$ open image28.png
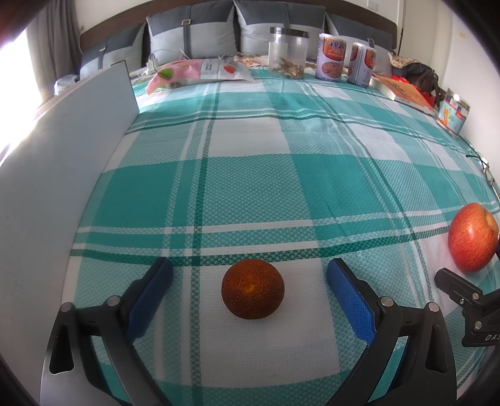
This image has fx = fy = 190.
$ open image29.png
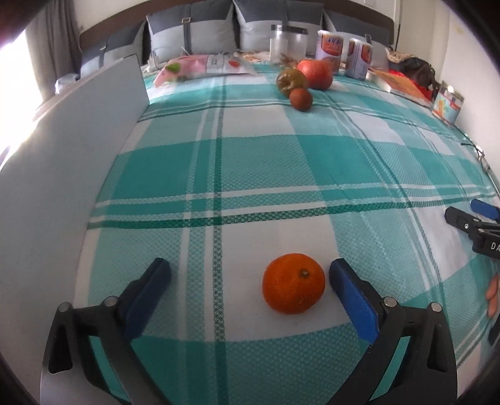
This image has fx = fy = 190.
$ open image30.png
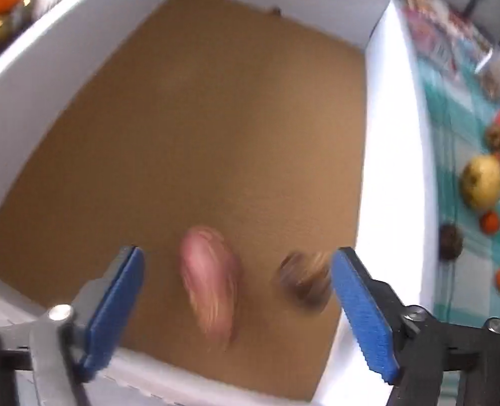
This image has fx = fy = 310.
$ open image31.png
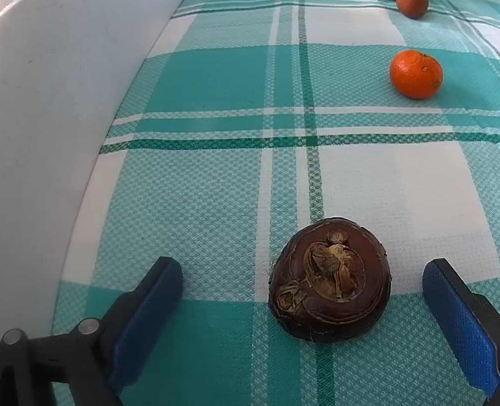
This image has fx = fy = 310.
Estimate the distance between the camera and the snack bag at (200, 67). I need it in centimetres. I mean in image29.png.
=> roughly 31 centimeters
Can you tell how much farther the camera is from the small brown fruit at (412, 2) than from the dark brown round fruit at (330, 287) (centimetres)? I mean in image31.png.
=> roughly 11 centimeters
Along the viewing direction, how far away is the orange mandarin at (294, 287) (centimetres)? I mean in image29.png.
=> roughly 8 centimeters
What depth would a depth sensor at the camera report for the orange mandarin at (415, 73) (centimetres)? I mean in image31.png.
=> roughly 14 centimeters
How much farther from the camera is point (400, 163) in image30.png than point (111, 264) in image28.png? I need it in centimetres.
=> 12 centimeters
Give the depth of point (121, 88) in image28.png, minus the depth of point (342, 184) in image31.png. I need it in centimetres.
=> 6 centimeters
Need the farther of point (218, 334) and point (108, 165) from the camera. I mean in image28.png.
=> point (108, 165)
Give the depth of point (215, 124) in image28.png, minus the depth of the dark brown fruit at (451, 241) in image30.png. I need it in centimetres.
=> -7 centimeters
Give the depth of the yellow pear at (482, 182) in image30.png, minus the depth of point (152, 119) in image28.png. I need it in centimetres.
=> 6 centimeters
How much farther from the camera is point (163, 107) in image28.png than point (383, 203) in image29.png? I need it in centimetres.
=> 12 centimeters
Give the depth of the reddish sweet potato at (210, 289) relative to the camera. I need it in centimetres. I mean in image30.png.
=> roughly 20 centimeters
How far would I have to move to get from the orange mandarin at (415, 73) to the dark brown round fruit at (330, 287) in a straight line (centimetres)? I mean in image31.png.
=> roughly 13 centimeters
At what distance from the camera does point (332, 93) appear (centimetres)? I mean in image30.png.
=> roughly 33 centimeters
